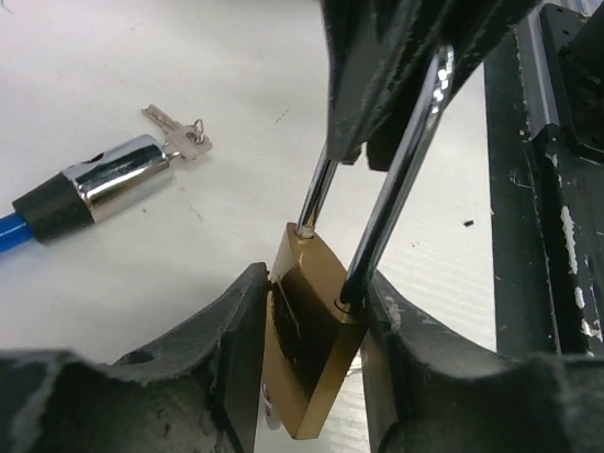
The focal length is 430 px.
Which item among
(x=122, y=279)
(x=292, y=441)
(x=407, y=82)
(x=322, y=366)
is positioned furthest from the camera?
(x=122, y=279)

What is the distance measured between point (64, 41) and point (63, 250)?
5.60 inches

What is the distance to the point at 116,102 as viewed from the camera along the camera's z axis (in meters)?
0.23

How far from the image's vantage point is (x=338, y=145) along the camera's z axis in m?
0.12

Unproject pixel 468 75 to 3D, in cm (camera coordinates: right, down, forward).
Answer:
(4.0, -3.6, 9.9)

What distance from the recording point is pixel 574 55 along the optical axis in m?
0.31

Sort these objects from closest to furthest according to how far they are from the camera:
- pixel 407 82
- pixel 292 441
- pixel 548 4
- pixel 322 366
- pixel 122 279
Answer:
pixel 407 82 < pixel 322 366 < pixel 292 441 < pixel 122 279 < pixel 548 4

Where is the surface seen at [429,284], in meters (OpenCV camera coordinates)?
(0.062, 0.028, 0.206)

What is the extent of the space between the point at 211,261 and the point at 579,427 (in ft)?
0.56

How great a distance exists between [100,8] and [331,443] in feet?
0.93

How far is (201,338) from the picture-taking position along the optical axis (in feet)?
0.28

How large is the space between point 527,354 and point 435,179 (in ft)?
0.34

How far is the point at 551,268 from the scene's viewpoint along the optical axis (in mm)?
242

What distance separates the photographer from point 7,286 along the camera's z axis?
0.554 ft

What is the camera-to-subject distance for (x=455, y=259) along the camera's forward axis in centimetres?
21.6

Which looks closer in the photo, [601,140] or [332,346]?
[332,346]

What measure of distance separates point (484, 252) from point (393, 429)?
16.1 centimetres

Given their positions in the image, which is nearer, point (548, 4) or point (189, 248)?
point (189, 248)

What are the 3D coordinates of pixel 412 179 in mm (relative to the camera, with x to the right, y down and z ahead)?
(27, -11, 102)

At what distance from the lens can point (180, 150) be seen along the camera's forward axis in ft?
0.66

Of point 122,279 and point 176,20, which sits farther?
point 176,20

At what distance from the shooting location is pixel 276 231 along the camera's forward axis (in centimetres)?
20.5

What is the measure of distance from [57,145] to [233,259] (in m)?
0.10
